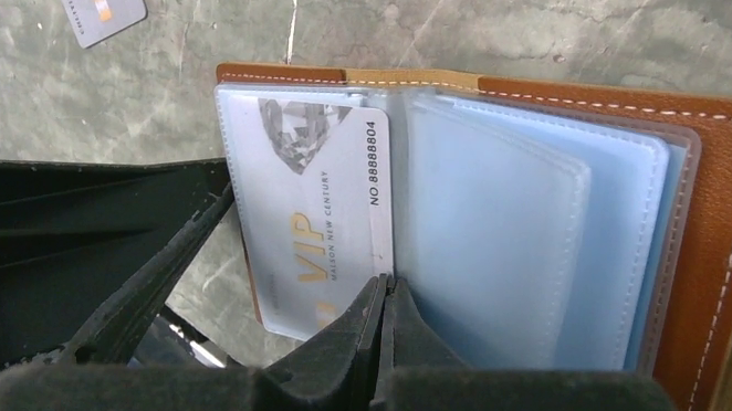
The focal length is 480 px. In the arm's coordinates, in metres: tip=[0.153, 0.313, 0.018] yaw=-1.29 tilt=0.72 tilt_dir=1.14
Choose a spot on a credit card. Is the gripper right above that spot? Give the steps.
Credit card: pixel (307, 147)
Where the gripper would land: (401, 277)
Gap right in the picture: about -0.022 m
Gap up in the picture: about 0.043 m
Picture right, in the arm's axes = (cos(yaw), sin(yaw)) = (cos(-1.29), sin(-1.29)) = (0.277, -0.961)
Picture up, in the arm's axes = (-sin(yaw), cos(yaw)) = (0.961, 0.277)
Move = gap right * picture right + gap up * picture up = -0.022 * (0.277, -0.961) + 0.043 * (0.961, 0.277) = (0.035, 0.033) m
Target = tip + move = (0.153, 0.313) + (0.035, 0.033) = (0.188, 0.346) m
Distance to move = sqrt(0.035^2 + 0.033^2) = 0.048 m
Lined up (within 0.02 m)? 0.048 >= 0.02, so no
